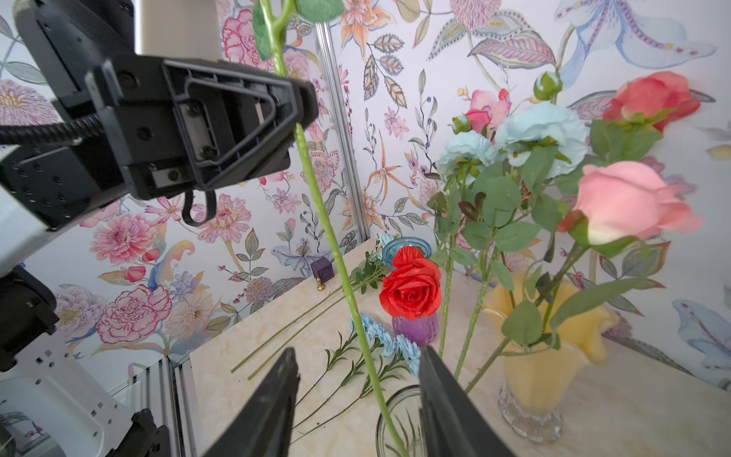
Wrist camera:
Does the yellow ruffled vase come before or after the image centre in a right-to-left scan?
before
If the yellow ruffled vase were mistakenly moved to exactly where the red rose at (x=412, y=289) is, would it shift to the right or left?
left
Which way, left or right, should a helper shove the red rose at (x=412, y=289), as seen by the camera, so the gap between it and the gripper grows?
right
